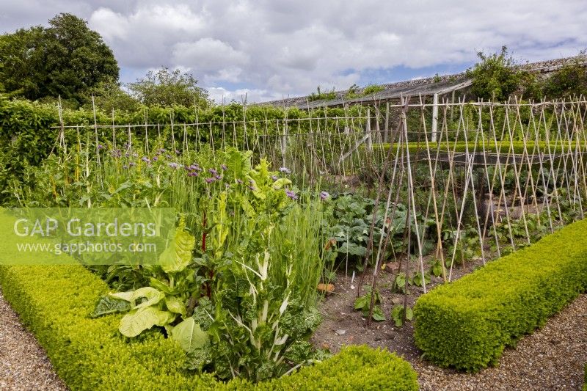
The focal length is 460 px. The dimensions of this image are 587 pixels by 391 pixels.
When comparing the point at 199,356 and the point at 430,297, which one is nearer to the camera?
the point at 199,356

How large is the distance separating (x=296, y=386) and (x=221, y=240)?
3.60ft

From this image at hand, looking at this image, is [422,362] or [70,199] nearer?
[422,362]

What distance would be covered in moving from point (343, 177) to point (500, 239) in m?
3.26

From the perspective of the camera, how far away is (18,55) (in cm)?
2955

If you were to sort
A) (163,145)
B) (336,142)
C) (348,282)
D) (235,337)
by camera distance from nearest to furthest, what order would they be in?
(235,337) → (348,282) → (163,145) → (336,142)

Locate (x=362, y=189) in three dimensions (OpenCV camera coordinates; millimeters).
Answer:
(996, -85, 6680)

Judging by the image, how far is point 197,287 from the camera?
3.28 meters

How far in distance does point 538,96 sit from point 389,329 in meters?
14.6

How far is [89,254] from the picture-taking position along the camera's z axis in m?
4.36

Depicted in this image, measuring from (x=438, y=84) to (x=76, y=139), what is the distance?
13057 mm

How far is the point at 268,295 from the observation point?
2.66 m

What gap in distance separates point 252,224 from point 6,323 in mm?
3032

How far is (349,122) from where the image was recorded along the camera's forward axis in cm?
1320

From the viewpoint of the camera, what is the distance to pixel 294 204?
166 inches

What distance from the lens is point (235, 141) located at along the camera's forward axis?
912 centimetres

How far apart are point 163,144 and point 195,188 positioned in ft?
12.0

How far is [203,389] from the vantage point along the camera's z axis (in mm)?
2445

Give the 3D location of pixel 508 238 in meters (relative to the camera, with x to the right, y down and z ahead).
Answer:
(2.77, 0.56, 5.94)

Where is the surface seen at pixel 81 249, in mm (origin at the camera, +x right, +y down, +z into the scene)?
(-2038, 521, 4414)

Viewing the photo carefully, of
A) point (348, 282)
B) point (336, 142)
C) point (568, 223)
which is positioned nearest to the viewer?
point (348, 282)

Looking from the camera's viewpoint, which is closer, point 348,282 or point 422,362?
point 422,362

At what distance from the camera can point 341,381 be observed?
8.11ft
